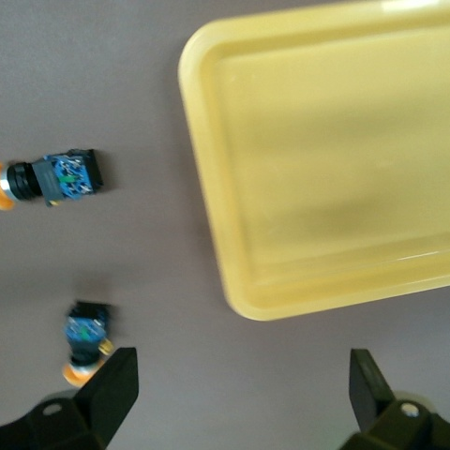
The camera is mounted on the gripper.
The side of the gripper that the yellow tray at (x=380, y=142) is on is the right.
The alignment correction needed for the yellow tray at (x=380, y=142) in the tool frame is 4 in right and 5 in up.
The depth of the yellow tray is 13 in.
